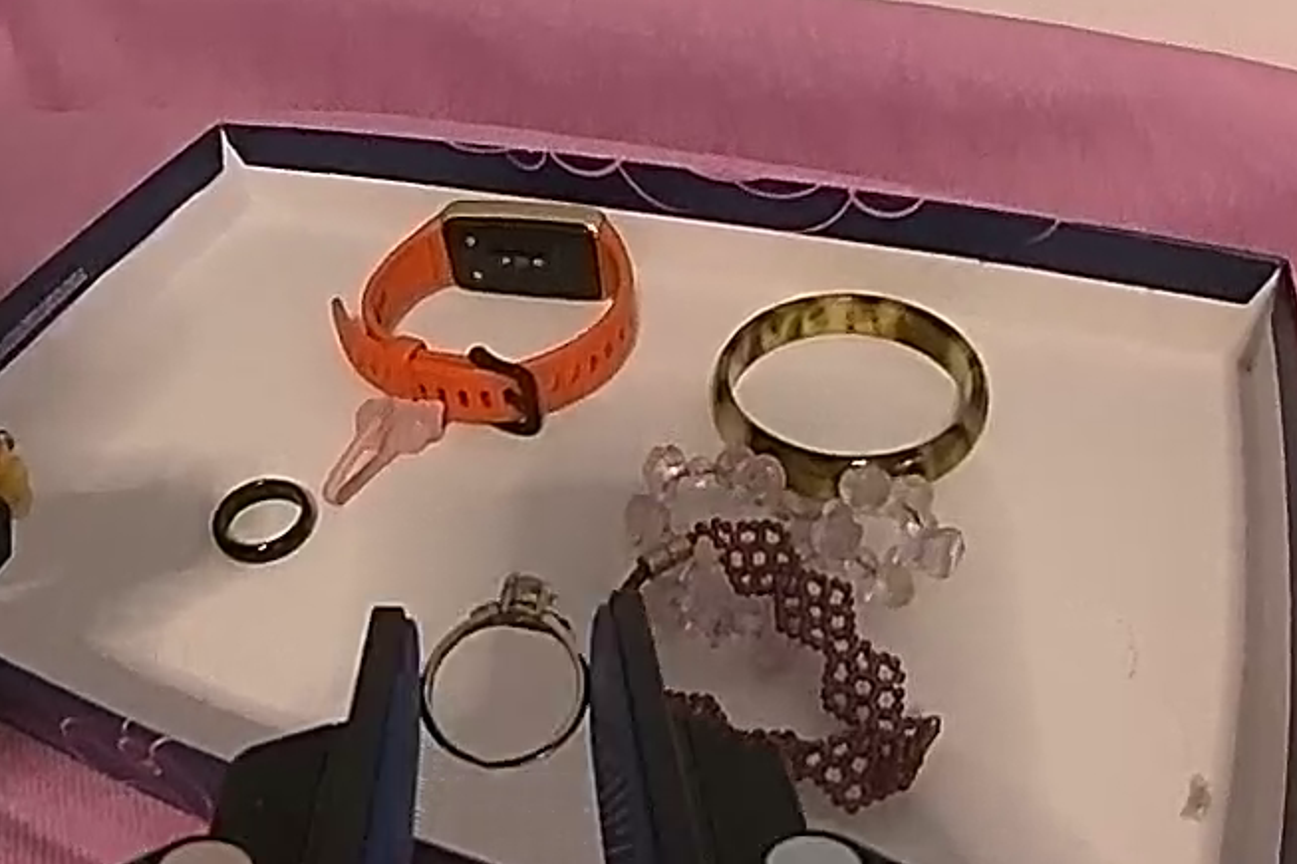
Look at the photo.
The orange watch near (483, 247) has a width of 6.9 centimeters.
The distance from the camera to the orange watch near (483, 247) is 31.1 centimeters.
